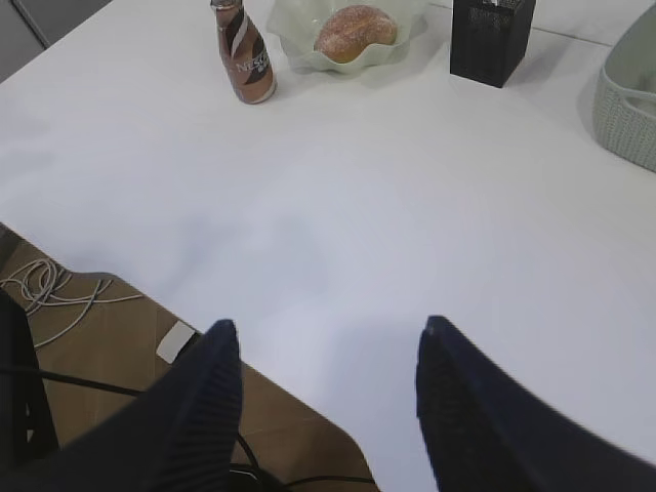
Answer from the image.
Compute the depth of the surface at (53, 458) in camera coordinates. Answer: 6.7 cm
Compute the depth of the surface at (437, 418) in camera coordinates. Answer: 10.2 cm
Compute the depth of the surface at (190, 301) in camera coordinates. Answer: 51.9 cm
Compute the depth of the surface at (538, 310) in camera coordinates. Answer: 45.6 cm
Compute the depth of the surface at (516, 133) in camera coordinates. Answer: 57.8 cm
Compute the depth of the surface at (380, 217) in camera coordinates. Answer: 54.0 cm
